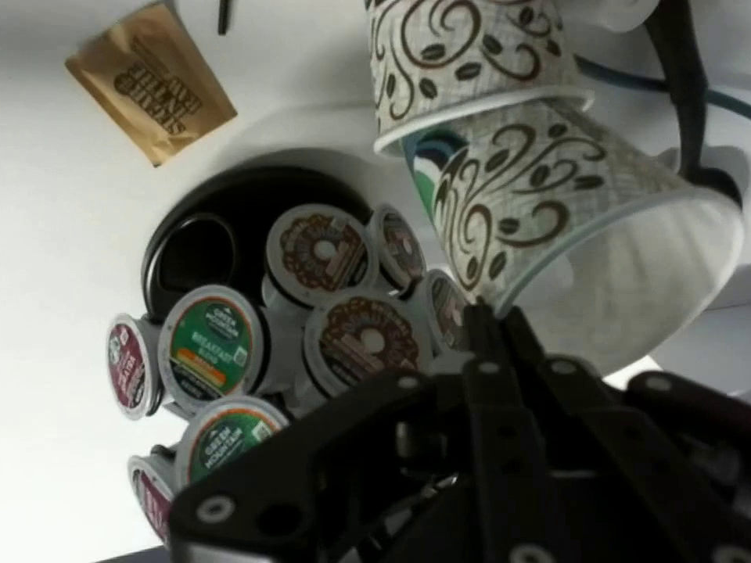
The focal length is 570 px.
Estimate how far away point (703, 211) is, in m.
0.17
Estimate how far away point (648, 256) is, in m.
0.20
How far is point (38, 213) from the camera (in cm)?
28.1
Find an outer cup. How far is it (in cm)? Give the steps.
Location: (634, 255)
Opposite edges: (409, 139), (700, 311)
Apparent size = √((700 − 409)² + (311 − 139)²) = 338 px
Actual size ≈ 11.7 cm
Distance from the camera = focal length × actual size / apparent size = 570 × 11.7 / 338 = 19.7 cm
